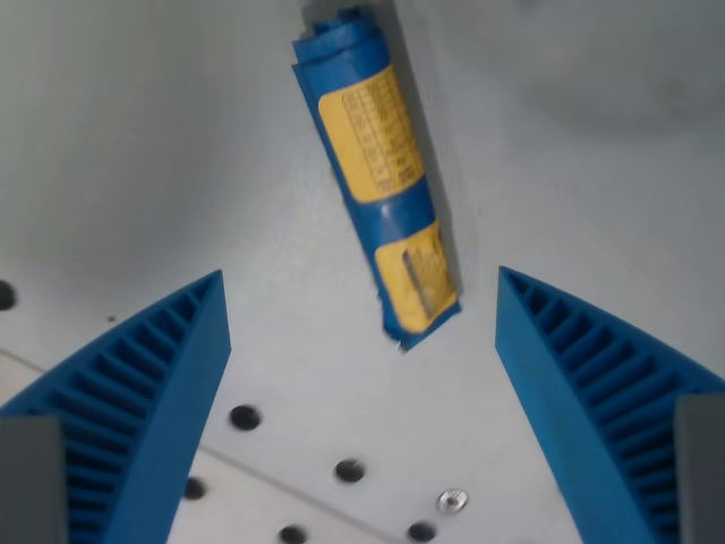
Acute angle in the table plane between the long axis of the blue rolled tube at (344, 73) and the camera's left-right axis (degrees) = 72 degrees
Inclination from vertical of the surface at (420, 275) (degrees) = 77 degrees
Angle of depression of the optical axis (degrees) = 64 degrees
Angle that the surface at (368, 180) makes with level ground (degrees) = 14 degrees
